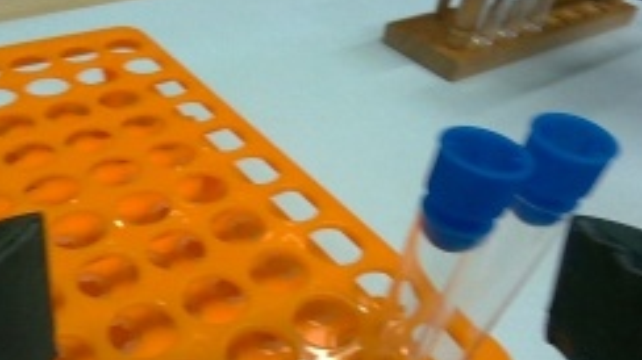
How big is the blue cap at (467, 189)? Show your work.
Actual size ≈ 2.3 cm
Edge pixels: (439, 247), (496, 134)
Size in pixels = √((496 − 439)² + (247 − 134)²) = 127 px
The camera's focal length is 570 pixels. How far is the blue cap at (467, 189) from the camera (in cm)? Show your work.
Distance from the camera = focal length × actual size / size in pixels = 570 × 2.3 / 127 = 10.3 cm
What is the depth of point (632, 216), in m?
0.288
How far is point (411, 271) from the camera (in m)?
0.121
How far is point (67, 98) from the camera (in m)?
0.233
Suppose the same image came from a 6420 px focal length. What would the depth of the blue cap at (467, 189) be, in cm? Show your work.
Distance from the camera = focal length × actual size / size in pixels = 6420 × 2.3 / 127 = 116.3 cm
